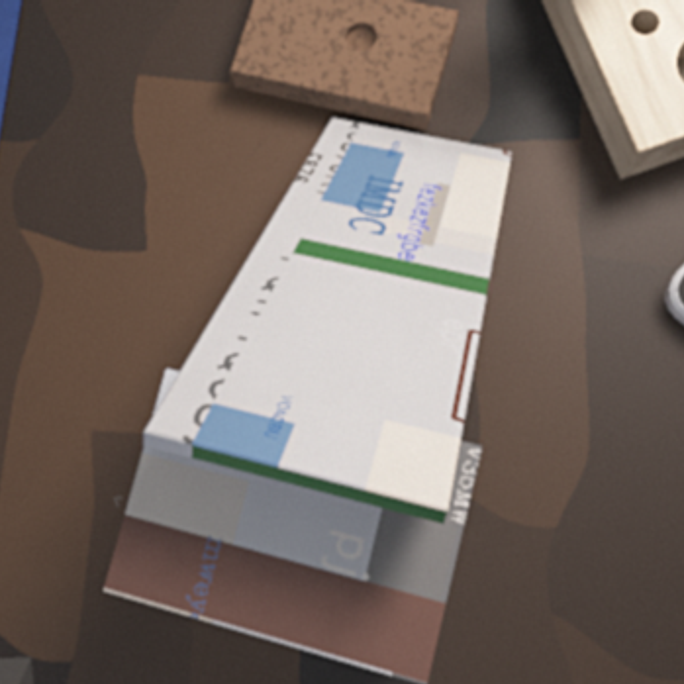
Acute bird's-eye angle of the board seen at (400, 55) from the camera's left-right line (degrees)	16
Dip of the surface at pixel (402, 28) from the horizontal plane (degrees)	0
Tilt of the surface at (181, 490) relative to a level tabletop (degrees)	0
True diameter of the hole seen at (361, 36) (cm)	1.2
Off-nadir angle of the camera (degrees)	12
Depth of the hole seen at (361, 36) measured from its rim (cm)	0.4
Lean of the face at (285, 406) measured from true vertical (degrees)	48
